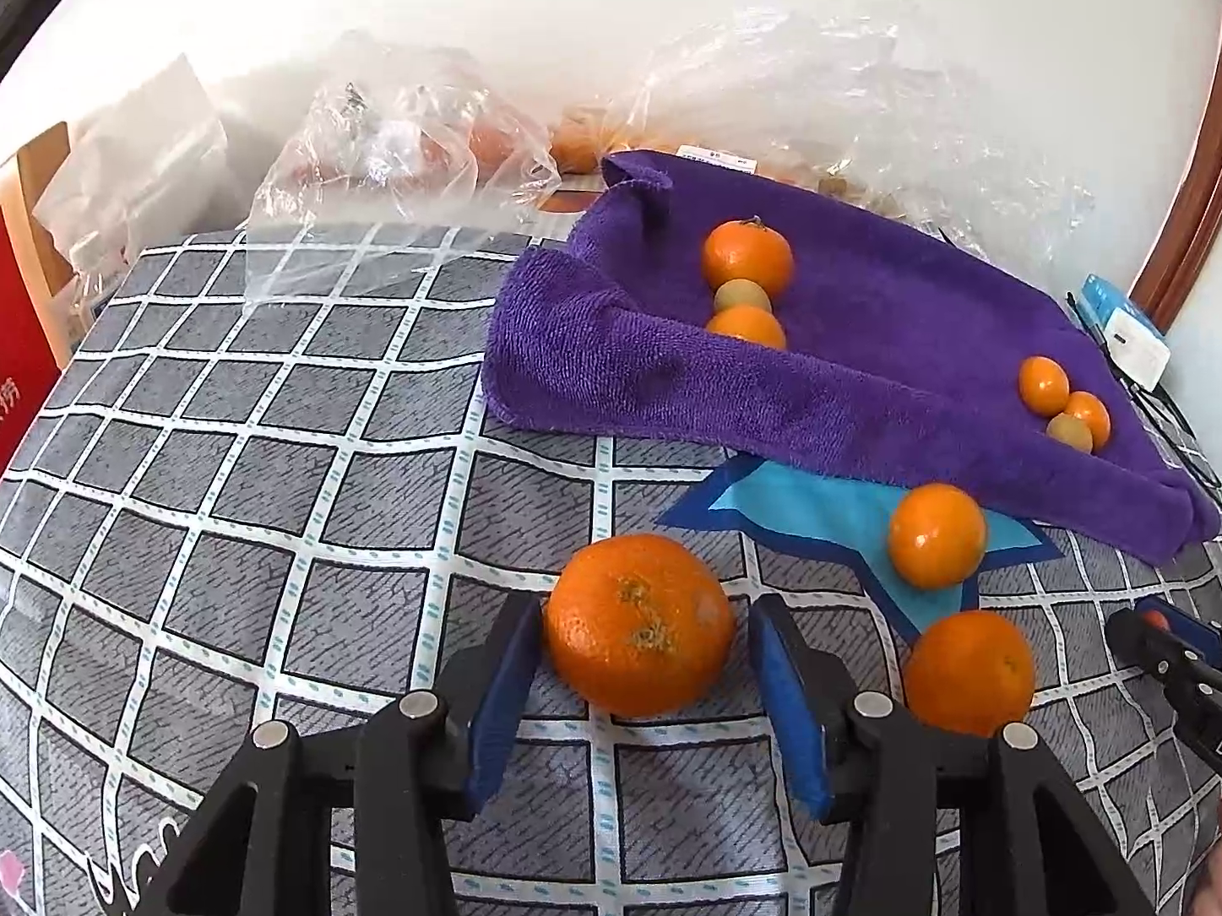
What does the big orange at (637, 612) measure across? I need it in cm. about 3.9cm
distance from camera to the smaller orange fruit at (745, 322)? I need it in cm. about 16.8cm
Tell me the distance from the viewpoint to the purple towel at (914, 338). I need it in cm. about 24.6cm
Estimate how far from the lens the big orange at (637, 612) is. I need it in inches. about 3.9in
